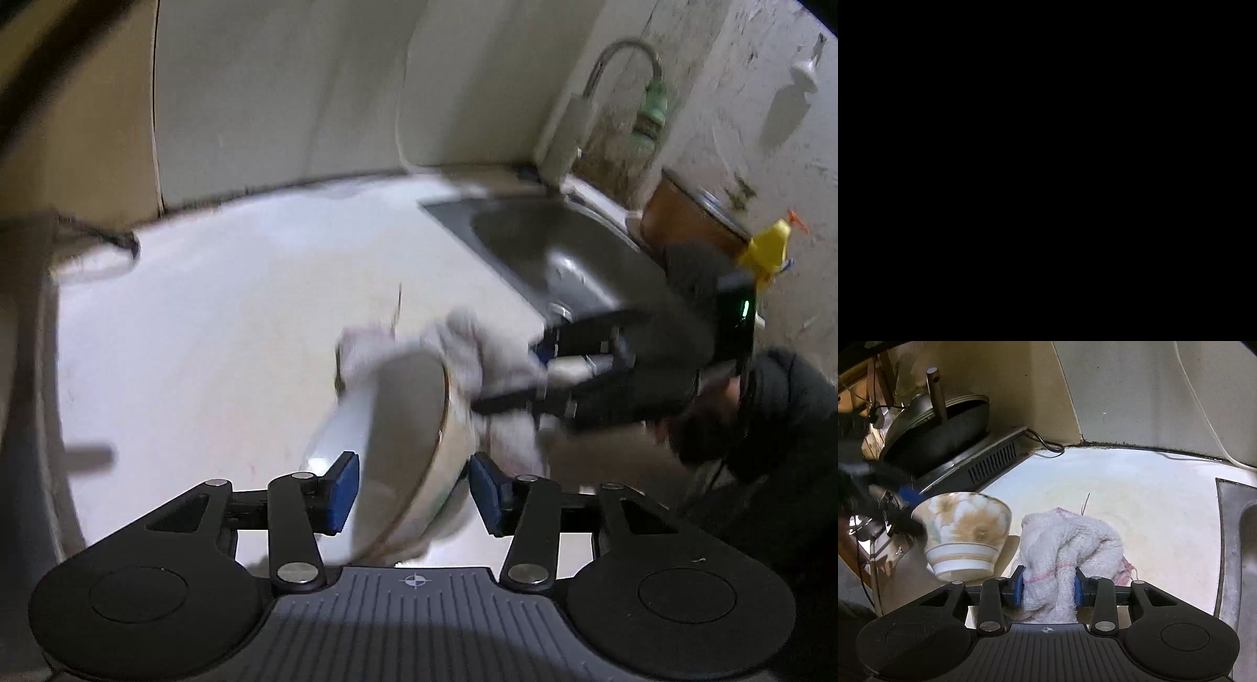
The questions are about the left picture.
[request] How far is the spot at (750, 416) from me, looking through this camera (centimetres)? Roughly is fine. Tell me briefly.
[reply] From the lens, the spot at (750, 416) is about 21 centimetres away.
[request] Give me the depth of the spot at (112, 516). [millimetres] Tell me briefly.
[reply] Seen from the camera, the spot at (112, 516) lies at a depth of 174 millimetres.
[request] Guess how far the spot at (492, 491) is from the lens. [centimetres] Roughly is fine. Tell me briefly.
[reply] From the viewpoint of this photo, the spot at (492, 491) is 10 centimetres away.
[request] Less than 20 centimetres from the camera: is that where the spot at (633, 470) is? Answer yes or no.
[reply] no
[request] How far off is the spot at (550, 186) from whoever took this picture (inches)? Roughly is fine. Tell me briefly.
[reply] Along the camera's viewing axis, the spot at (550, 186) is 26 inches out.
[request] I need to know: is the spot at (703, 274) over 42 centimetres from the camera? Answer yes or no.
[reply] no
